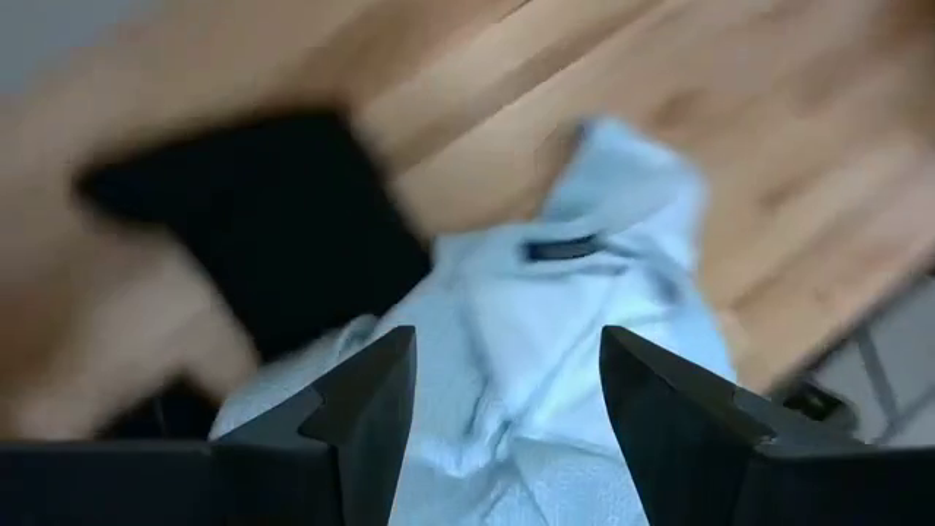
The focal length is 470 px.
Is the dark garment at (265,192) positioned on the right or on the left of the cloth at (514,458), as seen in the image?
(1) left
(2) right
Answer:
1
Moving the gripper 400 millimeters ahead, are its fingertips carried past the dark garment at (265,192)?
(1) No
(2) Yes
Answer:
2
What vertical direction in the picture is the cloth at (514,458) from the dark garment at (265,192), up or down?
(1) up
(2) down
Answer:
2
